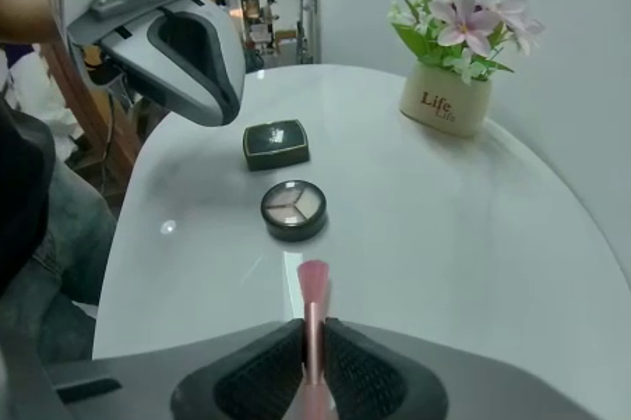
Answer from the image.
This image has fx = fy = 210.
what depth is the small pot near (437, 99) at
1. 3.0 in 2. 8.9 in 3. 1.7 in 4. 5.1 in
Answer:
2
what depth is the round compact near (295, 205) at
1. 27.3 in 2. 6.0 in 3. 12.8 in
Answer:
2
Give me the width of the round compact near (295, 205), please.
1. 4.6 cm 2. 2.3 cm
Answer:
1
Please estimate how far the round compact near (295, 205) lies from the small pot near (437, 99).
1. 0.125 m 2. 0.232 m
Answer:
2
